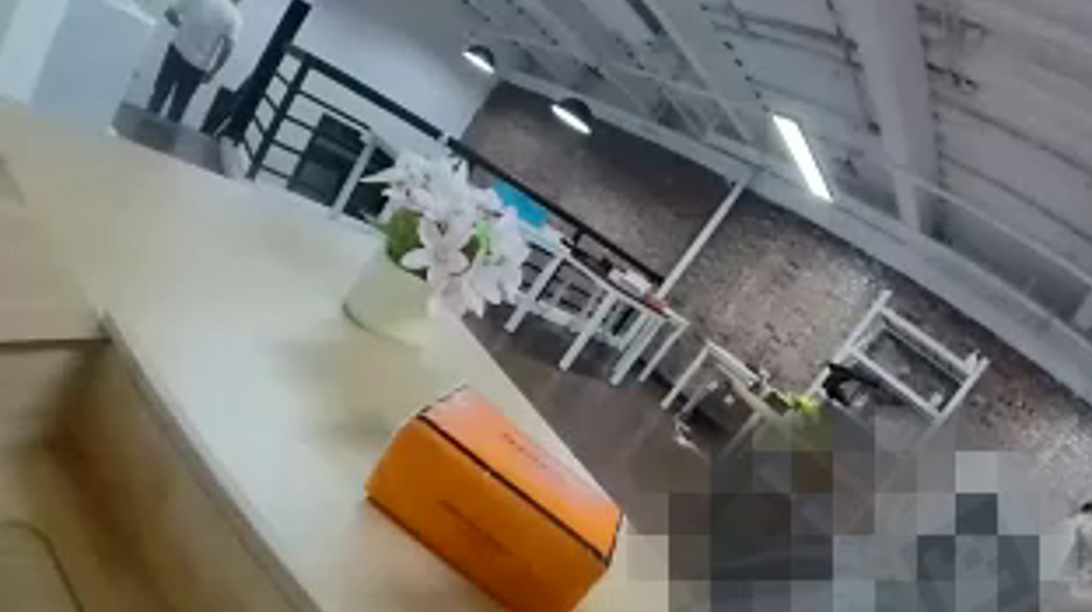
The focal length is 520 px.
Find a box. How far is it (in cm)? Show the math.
Location: (498, 512)
Endpoints: (400, 432), (597, 583)
Size in the image = √((597 − 400)² + (583 − 432)²) = 248 px
Real size ≈ 15.5 cm
Distance from the camera = focal length × real size ÷ size in the image = 520 × 15.5 ÷ 248 = 32.5 cm
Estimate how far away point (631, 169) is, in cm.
472.2
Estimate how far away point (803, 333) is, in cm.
428.0
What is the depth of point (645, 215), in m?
4.697
